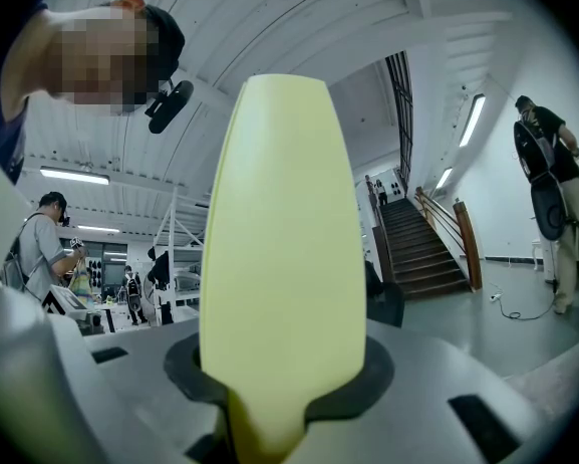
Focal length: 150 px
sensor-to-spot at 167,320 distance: 0.9 m
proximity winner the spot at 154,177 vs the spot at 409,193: the spot at 154,177
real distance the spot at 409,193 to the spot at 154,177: 6.6 m
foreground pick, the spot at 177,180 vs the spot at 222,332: the spot at 222,332
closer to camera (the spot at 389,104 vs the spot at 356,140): the spot at 389,104
